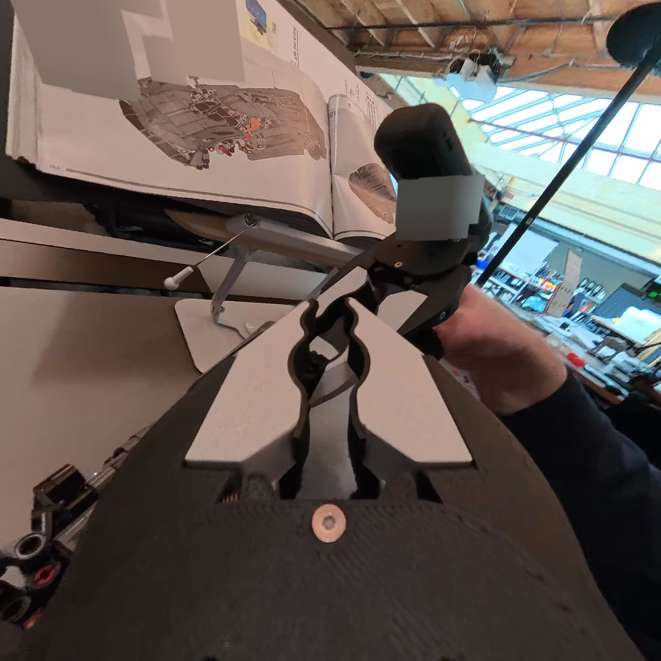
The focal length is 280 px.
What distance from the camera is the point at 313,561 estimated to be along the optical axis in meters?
0.045

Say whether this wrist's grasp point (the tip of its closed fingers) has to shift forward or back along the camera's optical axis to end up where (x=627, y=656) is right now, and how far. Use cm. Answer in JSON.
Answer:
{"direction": "back", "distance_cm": 11.2}

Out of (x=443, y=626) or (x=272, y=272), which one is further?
(x=272, y=272)

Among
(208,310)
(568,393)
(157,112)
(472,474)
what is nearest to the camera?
(472,474)

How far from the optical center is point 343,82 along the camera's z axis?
1.310 ft

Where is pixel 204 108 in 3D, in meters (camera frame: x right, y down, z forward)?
(-0.109, -0.193, 0.241)

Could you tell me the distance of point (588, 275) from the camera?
4.990m

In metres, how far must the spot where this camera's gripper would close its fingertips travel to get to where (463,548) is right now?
0.120

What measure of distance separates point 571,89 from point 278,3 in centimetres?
489.0

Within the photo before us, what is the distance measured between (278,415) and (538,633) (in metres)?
0.059

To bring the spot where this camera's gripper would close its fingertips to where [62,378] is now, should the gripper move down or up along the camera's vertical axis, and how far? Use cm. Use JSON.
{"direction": "down", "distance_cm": 5.8}

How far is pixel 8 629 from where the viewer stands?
0.072 metres

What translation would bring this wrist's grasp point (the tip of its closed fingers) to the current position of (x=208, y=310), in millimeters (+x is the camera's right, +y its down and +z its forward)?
(-182, -14, 260)

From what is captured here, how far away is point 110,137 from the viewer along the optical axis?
19.9cm

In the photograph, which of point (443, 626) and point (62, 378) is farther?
point (62, 378)

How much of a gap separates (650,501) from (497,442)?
289 millimetres

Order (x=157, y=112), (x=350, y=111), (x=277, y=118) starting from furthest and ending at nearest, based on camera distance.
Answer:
1. (x=350, y=111)
2. (x=277, y=118)
3. (x=157, y=112)

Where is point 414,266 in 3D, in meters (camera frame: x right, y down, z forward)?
(0.059, -0.045, 0.194)

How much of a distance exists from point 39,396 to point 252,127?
29.8cm

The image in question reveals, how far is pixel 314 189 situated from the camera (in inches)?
11.46

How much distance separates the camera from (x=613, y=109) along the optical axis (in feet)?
3.947

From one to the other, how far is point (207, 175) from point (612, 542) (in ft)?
1.465

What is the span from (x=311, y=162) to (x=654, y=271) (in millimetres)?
6841

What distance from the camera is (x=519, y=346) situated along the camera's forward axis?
22.8 centimetres

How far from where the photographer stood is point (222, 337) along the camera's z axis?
37.9cm

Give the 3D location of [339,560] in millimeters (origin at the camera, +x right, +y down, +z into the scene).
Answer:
(1, 37, 45)

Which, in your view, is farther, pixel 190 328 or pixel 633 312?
pixel 633 312
